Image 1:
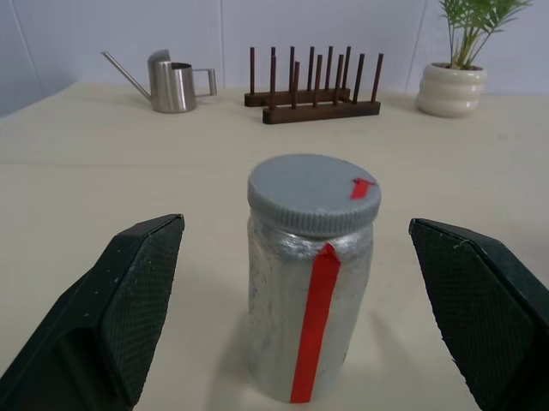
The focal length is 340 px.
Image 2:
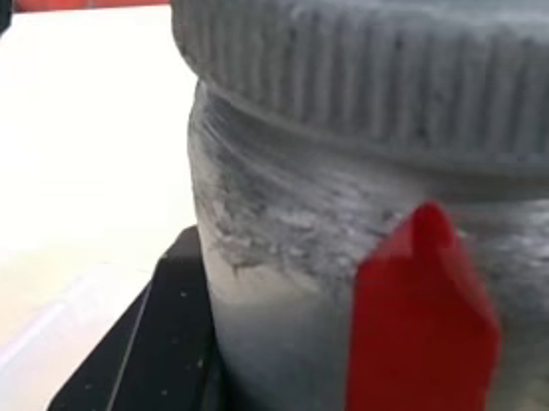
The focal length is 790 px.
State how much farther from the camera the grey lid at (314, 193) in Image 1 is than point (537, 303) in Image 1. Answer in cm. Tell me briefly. The gap is 5.1 cm.
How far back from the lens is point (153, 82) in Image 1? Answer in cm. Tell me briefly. It's roughly 55.5 cm from the lens.
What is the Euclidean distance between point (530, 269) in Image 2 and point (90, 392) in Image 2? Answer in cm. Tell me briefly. Straight line: 3.7 cm.
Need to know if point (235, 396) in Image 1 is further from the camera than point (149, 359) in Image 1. yep
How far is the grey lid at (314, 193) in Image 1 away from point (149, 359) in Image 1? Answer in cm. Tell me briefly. About 6.7 cm, straight-line.
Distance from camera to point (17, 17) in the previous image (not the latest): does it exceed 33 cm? yep
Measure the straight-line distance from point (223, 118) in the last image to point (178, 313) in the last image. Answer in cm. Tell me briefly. They're about 2.1 cm apart.
